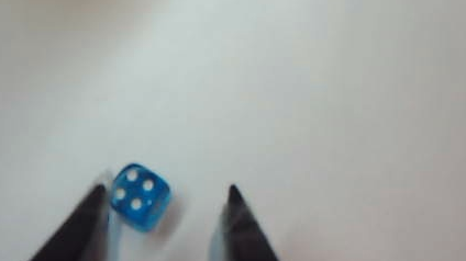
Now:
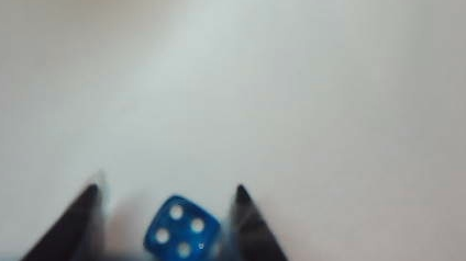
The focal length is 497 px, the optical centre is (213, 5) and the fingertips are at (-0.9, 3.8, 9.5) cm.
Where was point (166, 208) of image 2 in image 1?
[125, 173]
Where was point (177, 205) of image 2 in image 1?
[134, 171]
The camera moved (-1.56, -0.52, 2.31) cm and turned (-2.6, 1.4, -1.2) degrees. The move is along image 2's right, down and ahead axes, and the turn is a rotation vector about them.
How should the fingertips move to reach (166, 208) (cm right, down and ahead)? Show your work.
In image 1: (125, 173)
Lens distortion: small
With the camera's turn undone = (125, 173) rotated by (2.6, -1.4, 1.2) degrees = (111, 147)
Parallax in y = 147 - 208 = -61 px
Pixels from centre = 147 - 5 = 142 px
Depth = (focal length * move down - pixels from centre * move ahead) / parallax = (497 * (-0.52) - 142 * 2.31) / (-61) = (-258.44 - 328.02) / (-61) = -586.46 / (-61) = 9.6 cm
Right of the camera = (x - centre x) * depth / focal length = (166 - 213) * 9.6 / 497 = -0.9 cm
Down from the camera = (y - centre y) * depth / focal length = (208 - 5) * 9.6 / 497 = 3.9 cm
Offset = (right, down, depth) - fingertips = (-0.9, 3.9, 9.6) - (-0.9, 3.8, 9.5) = (0.0, 0.1, 0.1) cm
Between the fingers? yes
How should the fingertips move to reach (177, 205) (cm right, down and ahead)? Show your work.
In image 1: (134, 171)
Lens distortion: small
With the camera's turn undone = (134, 171) rotated by (2.6, -1.4, 1.2) degrees = (119, 145)
Parallax in y = 145 - 205 = -60 px
Pixels from centre = 145 - 5 = 140 px
Depth = (focal length * move down - pixels from centre * move ahead) / parallax = (497 * (-0.52) - 140 * 2.31) / (-60) = (-258.44 - 323.4) / (-60) = -581.84 / (-60) = 9.7 cm
Right of the camera = (x - centre x) * depth / focal length = (177 - 213) * 9.7 / 497 = -0.7 cm
Down from the camera = (y - centre y) * depth / focal length = (205 - 5) * 9.7 / 497 = 3.9 cm
Offset = (right, down, depth) - fingertips = (-0.7, 3.9, 9.7) - (-0.9, 3.8, 9.5) = (0.2, 0.1, 0.2) cm
Between the fingers? yes
